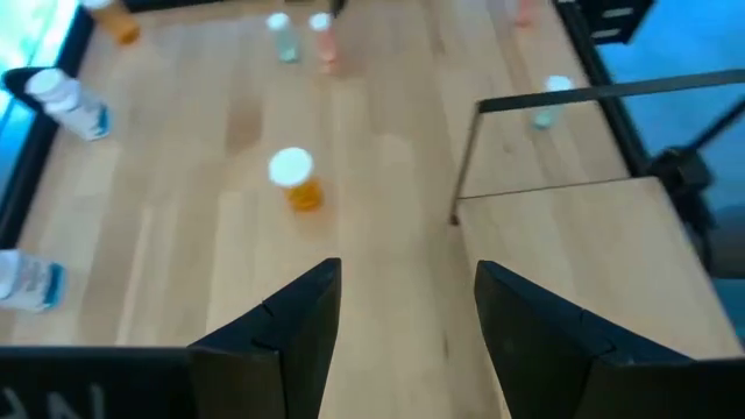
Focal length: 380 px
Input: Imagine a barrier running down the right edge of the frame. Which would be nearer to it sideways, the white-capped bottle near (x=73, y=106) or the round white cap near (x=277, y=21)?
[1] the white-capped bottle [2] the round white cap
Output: [2] the round white cap
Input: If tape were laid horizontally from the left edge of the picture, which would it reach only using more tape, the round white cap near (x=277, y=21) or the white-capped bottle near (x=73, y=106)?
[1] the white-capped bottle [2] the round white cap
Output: [2] the round white cap
